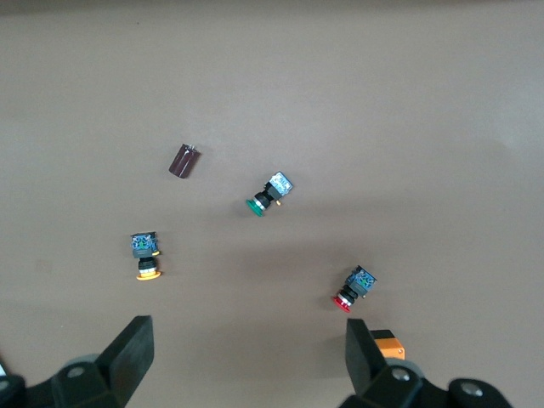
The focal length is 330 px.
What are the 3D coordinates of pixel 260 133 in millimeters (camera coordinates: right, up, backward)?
(-23, 121, -553)

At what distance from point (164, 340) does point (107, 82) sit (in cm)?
46.3

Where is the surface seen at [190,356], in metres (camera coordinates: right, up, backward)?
(-0.154, -0.279, -0.604)

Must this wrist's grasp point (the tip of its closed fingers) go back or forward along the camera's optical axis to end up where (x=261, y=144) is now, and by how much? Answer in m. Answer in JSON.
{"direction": "forward", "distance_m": 0.392}

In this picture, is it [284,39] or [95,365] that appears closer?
[95,365]

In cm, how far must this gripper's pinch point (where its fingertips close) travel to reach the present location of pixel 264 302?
44.2

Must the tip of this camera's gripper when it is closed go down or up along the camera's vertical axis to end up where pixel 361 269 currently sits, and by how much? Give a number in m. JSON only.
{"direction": "down", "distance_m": 0.050}

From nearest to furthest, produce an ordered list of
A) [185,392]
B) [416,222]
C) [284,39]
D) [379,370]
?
[379,370]
[284,39]
[416,222]
[185,392]

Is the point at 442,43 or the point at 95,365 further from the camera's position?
the point at 442,43

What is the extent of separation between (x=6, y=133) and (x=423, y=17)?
72.2 centimetres

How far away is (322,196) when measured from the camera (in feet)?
1.861

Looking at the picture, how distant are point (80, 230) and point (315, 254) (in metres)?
0.416

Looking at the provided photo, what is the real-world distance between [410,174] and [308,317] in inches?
12.20

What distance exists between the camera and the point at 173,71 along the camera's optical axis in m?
0.540

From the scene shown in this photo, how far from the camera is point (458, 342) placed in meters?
0.603

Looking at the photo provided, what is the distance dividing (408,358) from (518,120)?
462 mm

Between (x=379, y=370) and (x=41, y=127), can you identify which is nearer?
(x=379, y=370)

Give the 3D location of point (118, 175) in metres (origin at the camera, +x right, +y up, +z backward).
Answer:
(-0.267, 0.051, -0.561)

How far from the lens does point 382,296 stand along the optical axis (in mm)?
591

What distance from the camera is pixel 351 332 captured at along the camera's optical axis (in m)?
0.141

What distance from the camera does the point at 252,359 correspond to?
23.83 inches

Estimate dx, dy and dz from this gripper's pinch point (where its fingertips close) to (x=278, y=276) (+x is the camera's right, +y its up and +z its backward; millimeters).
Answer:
(18, -67, -421)

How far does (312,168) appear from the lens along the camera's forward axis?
561mm

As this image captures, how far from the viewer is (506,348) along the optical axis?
23.82 inches

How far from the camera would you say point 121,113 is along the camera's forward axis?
1.798 feet

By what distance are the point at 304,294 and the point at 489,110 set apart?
1.466 feet

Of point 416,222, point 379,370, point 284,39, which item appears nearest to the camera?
point 379,370
